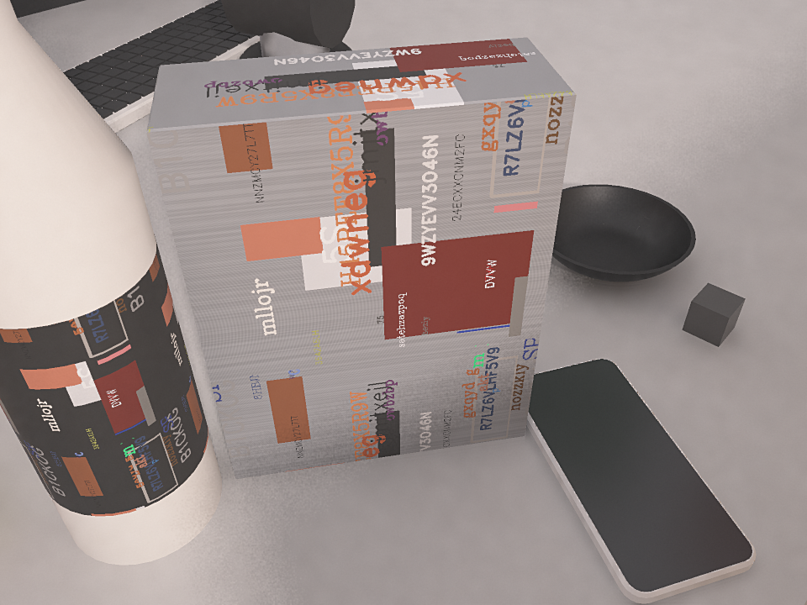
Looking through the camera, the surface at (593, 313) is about 48 centimetres away.
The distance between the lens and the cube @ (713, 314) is 44 centimetres.
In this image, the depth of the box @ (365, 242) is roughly 30 centimetres.
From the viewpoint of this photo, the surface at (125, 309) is 26 centimetres away.
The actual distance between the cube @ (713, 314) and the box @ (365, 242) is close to 25 centimetres.
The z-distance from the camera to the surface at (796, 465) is 38 centimetres.
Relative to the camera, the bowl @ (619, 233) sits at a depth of 54 centimetres.
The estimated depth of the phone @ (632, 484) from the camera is 37 centimetres.
